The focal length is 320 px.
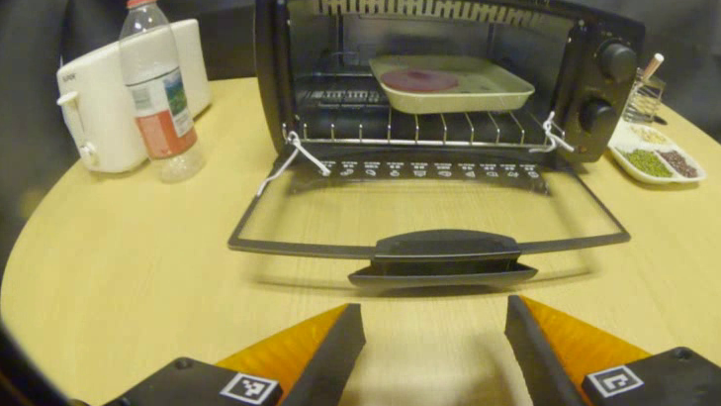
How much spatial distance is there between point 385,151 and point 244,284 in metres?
0.20

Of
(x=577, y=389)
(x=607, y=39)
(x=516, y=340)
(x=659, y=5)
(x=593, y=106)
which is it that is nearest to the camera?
(x=577, y=389)

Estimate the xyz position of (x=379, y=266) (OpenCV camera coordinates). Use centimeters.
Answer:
(1.1, 4.6, 19.5)

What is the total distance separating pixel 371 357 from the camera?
0.594ft

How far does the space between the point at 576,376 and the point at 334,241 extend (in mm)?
213

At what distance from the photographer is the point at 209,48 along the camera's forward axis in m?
0.53

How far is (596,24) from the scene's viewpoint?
0.17 metres

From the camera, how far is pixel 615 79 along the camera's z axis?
0.20 m

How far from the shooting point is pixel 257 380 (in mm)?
82

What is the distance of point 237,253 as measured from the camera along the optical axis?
0.834 ft

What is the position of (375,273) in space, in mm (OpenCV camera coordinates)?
(8, 51, 197)

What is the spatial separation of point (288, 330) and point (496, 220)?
212mm

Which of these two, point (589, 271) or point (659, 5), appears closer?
point (589, 271)

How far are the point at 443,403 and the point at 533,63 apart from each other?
1.211 ft

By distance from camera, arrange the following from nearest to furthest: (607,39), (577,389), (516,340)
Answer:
(577,389) < (516,340) < (607,39)

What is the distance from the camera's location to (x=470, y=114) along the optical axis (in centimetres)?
30.2

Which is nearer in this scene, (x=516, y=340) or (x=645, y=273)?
(x=516, y=340)

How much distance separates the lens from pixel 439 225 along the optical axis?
26.8 cm

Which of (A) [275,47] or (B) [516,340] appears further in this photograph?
(A) [275,47]

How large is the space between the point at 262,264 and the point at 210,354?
0.10 metres

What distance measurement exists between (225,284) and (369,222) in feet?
0.45

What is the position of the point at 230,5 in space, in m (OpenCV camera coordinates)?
(-0.279, -0.412, 0.464)

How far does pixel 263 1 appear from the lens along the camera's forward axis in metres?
0.20
